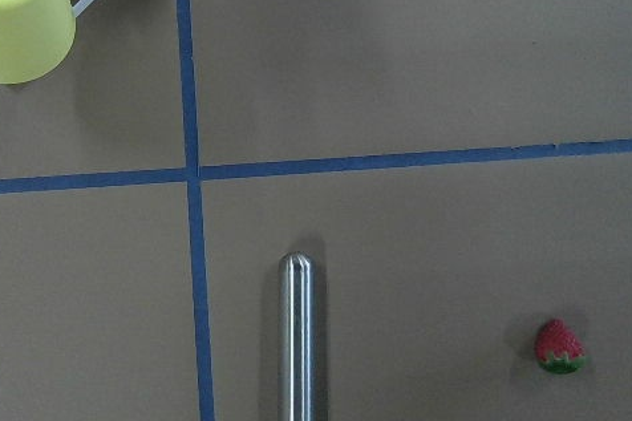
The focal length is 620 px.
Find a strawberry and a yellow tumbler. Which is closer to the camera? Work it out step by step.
Strawberry: at (558, 351), depth ≈ 41.3 cm
Yellow tumbler: at (0, 4), depth ≈ 29.1 cm
Compare the depths: 29.1 < 41.3
Answer: yellow tumbler
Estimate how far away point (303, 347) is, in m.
0.418
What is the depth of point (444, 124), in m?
0.450
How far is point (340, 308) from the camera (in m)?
0.434
